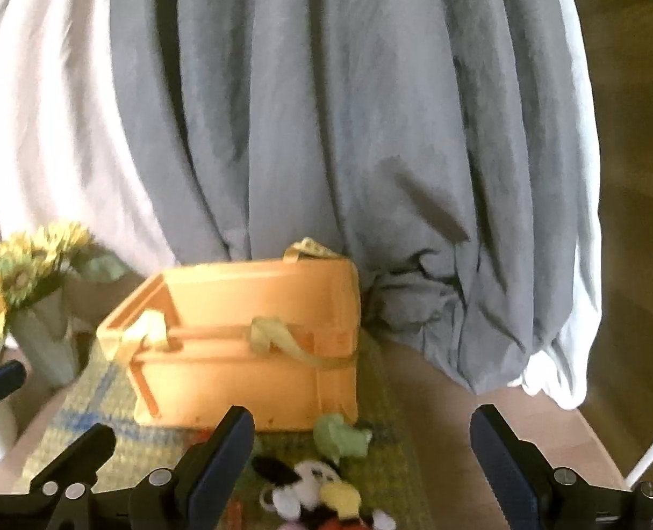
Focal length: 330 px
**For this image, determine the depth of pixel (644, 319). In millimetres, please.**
Close to 230 mm.

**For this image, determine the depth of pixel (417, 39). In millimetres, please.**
Close to 312 mm.

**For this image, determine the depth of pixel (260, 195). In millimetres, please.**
Close to 450 mm.

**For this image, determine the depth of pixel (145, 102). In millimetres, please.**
Close to 392 mm.

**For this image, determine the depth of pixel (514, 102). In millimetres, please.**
Close to 266 mm.

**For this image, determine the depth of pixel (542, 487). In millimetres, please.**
Close to 53 mm.

